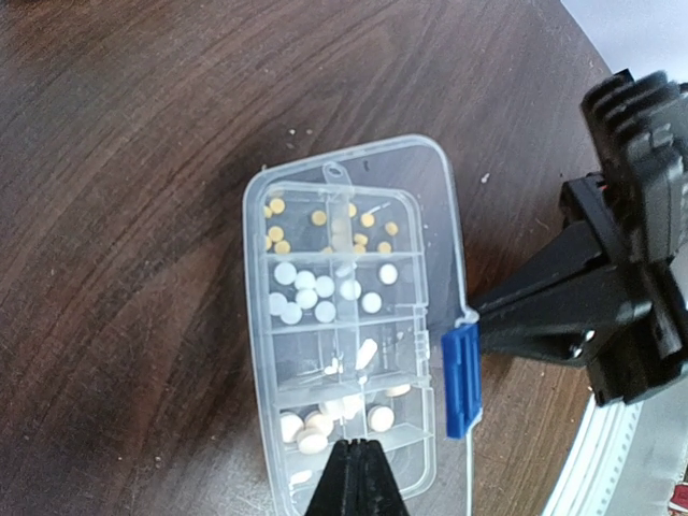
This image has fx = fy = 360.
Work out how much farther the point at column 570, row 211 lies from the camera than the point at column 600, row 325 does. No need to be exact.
My estimate is 0.03 m.
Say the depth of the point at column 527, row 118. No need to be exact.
Maybe 0.23 m.
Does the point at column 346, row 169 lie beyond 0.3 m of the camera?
No
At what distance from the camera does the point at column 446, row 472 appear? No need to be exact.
I'd estimate 0.16 m.
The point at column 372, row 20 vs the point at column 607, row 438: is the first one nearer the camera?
Yes
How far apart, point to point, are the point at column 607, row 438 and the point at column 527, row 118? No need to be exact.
Around 0.28 m, point to point.
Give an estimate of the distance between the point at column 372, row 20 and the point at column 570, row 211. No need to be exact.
Around 0.15 m.
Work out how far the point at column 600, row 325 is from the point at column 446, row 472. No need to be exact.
0.11 m or so.
